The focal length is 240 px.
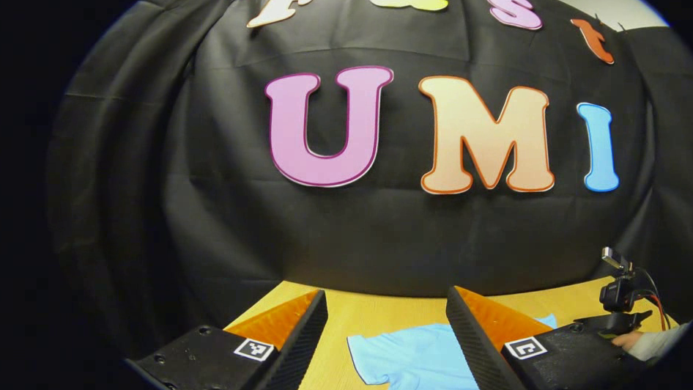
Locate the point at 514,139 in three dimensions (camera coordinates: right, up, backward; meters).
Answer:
(0.359, 0.140, -0.399)

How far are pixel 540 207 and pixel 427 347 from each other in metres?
0.42

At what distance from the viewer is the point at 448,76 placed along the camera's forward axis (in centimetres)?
43.4

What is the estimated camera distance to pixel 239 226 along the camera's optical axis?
0.61m

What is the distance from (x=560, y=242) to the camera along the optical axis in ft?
1.27

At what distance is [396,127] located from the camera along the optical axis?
470 millimetres

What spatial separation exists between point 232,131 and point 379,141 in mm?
406

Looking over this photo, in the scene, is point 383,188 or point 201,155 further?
point 201,155

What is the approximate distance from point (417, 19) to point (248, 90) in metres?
0.52

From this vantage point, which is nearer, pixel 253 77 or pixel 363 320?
pixel 363 320

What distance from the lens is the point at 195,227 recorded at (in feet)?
2.01

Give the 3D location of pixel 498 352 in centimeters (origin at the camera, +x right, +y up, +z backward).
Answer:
(5.3, -7.0, -5.5)

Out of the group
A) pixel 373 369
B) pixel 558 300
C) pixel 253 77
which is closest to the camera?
pixel 373 369

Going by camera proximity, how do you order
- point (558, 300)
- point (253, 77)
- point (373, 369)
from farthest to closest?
point (253, 77) → point (558, 300) → point (373, 369)

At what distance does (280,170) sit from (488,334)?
54.2 cm

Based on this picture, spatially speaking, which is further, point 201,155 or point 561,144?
point 201,155

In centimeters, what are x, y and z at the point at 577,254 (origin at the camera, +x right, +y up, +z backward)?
(60.1, -18.7, -37.2)

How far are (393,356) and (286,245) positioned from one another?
395mm

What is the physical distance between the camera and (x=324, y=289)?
58.5 centimetres

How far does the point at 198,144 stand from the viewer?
602 millimetres

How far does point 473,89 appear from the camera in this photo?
41.9 cm

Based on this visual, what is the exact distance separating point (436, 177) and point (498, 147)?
15.8 centimetres

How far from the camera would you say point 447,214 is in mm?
460
